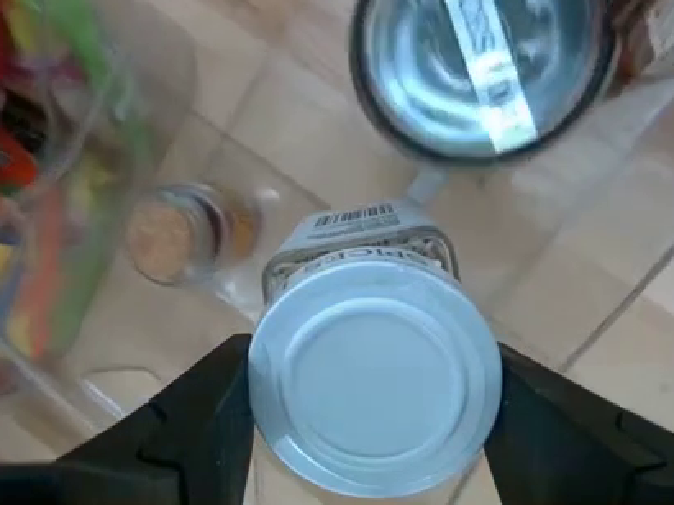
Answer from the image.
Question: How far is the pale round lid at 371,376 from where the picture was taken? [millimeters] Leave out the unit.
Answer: 90

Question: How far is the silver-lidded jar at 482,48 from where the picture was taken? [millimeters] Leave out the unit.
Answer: 114

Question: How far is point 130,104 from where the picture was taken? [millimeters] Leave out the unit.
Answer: 254

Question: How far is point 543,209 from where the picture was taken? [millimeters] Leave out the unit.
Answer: 223

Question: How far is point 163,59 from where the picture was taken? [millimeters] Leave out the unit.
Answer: 253

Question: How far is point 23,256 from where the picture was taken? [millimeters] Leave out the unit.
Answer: 221

